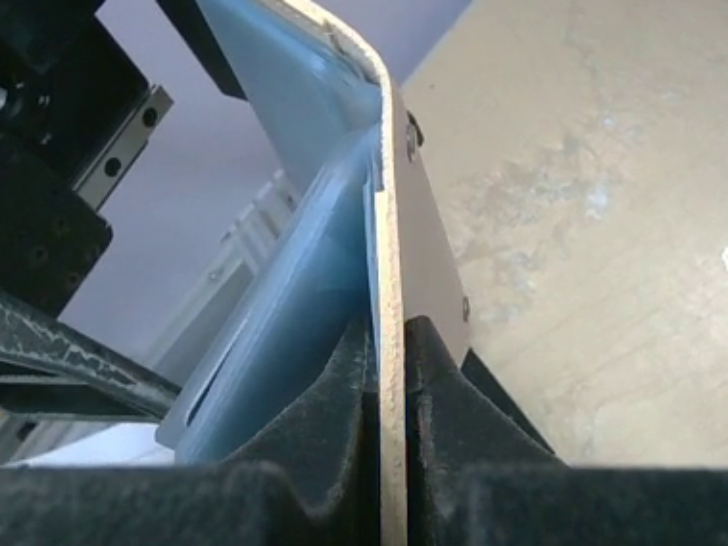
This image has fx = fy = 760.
[request] What's the range from the camera to the spot at pixel (12, 124), in centimetres? Digits only.
[reply] 21.0
[request] Which is nearer to us in this shot, the spot at pixel (14, 402) or the spot at pixel (538, 387)?
[reply] spot at pixel (14, 402)
[request] camera to the spot at pixel (314, 77) distance pls
In centimetres, please. Digits only.
[reply] 14.6
[request] Tell me how far into the scene the spot at pixel (594, 25) sits, measured from the camera. In centimetres, please. Digits only.
[reply] 59.5
